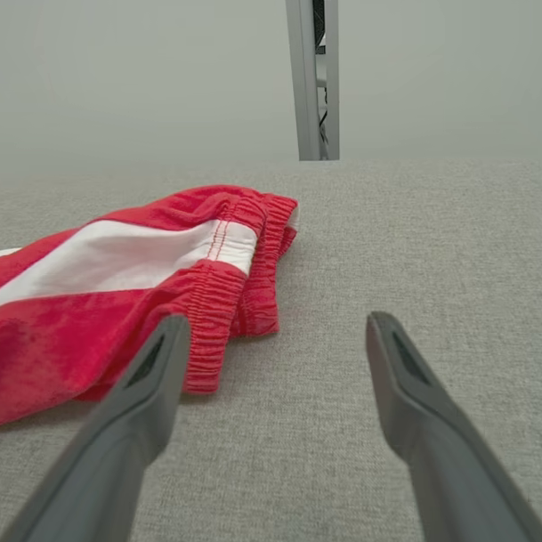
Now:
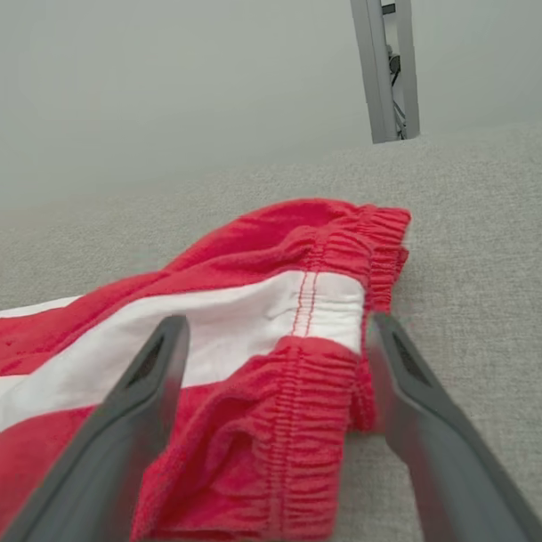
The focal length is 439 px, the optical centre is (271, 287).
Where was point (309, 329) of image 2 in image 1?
[217, 257]
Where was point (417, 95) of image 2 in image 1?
[339, 128]
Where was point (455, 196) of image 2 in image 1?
[340, 202]
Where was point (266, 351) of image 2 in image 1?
[187, 266]
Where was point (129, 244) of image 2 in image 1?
[76, 213]
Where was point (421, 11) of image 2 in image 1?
[346, 59]
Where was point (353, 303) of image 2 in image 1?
[249, 244]
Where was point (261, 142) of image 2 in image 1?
[201, 151]
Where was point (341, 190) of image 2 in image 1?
[259, 190]
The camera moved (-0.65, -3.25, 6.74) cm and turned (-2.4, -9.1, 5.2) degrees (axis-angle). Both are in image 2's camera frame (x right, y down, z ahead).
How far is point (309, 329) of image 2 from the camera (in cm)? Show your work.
Same point in image 1: (217, 257)
Lens distortion: small
With the camera's turn undone = (217, 257) rotated by (2.4, 9.1, -5.2) degrees = (284, 241)
Shift in y = 241 - 329 = -88 px
Pixels from centre = 241 - 287 = -46 px
Depth = (focal length * move down - pixels from centre * move ahead) / shift = (439 * (-3.25) - (-46) * 6.74) / (-88) = (-1426.75 - (-310.04)) / (-88) = -1116.71 / (-88) = 12.7 cm
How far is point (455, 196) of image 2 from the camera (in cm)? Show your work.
Same point in image 1: (340, 202)
Lens distortion: small
With the camera's turn undone = (340, 202) rotated by (2.4, 9.1, -5.2) degrees = (405, 170)
Shift in x = 405 - 455 = -50 px
Pixels from centre = 405 - 271 = 134 px
Depth = (focal length * move right - pixels from centre * move ahead) / shift = (439 * (-0.65) - 134 * 6.74) / (-50) = (-285.35 - 903.16) / (-50) = -1188.51 / (-50) = 23.8 cm
